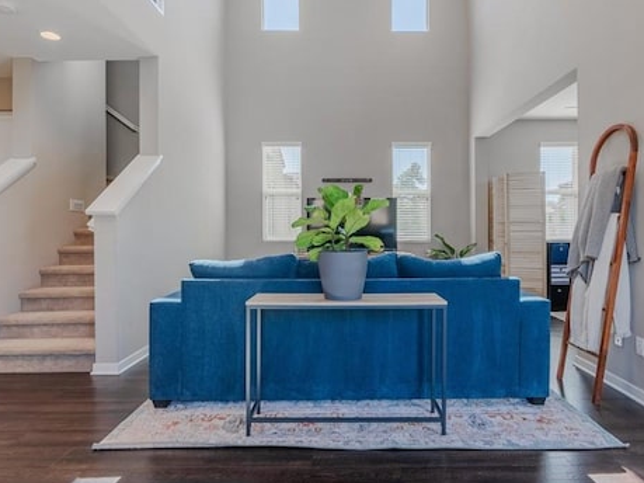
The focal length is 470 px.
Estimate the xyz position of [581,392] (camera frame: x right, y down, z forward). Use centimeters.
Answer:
(172, 100, 309)

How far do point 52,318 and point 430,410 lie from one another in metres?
3.20

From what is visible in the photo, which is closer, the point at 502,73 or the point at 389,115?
the point at 502,73

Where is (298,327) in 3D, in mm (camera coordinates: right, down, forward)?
(-140, 515, 2870)

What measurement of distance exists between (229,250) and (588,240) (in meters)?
5.38

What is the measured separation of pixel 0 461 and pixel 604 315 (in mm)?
3405

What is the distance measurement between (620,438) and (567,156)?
569 centimetres

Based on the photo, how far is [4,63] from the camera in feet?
15.1

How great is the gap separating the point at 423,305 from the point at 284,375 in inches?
41.0

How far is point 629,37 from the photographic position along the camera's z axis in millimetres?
2930

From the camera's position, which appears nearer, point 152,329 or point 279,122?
point 152,329

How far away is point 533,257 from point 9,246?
6.06m

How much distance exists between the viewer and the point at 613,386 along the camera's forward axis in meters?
3.16

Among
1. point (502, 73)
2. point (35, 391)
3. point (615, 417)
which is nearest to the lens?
point (615, 417)

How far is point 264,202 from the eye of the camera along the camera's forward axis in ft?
24.1

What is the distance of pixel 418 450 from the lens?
90.7 inches

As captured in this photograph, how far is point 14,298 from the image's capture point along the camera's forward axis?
14.2 feet

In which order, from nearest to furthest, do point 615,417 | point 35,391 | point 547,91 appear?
point 615,417 < point 35,391 < point 547,91

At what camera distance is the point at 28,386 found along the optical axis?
3447mm

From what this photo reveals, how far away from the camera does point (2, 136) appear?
5101 millimetres

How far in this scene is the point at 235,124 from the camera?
23.8 feet

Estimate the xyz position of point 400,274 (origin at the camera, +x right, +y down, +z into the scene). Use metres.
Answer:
(0.50, 0.21, 2.98)

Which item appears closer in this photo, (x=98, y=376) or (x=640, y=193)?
(x=640, y=193)
